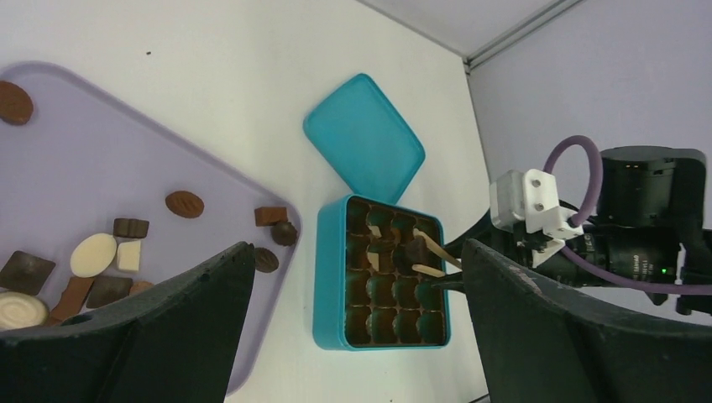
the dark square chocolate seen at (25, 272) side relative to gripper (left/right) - left
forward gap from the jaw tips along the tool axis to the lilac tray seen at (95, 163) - 16 centimeters
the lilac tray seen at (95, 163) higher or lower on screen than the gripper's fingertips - higher
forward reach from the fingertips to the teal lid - 36 centimeters
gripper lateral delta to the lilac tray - left: 24 centimeters
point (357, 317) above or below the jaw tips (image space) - below
